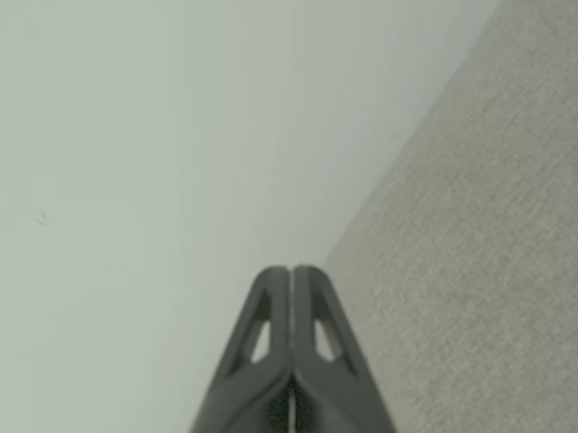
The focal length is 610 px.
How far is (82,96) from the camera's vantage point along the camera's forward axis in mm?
629

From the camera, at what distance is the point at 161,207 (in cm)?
69.5

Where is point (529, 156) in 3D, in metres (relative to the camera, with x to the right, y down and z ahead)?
(0.110, -0.028, 0.276)

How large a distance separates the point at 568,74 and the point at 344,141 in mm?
386

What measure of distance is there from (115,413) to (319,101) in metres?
0.553

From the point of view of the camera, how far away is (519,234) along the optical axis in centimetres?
25.6

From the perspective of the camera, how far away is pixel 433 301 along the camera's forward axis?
29.5 cm

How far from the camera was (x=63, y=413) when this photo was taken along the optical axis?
86.4cm

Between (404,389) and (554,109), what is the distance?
147mm

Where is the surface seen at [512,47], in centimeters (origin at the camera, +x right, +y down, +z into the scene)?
(12.5, -9.5, 34.0)

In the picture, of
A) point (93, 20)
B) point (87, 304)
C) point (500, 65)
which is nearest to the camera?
point (500, 65)

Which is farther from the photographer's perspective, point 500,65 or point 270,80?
point 270,80

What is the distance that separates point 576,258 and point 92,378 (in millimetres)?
749

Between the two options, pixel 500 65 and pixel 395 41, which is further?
pixel 395 41

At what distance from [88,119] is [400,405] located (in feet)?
1.600

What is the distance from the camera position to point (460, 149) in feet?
1.128

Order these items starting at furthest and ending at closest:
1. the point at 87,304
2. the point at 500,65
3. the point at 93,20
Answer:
the point at 87,304, the point at 93,20, the point at 500,65

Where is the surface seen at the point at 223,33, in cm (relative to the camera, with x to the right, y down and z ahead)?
(-6.5, -18.0, 59.9)

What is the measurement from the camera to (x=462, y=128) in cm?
35.3

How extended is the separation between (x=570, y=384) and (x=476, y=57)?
0.241 meters

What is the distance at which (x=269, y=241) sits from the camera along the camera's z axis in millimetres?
717

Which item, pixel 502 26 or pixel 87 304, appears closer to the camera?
pixel 502 26

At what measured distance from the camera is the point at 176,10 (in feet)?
1.929
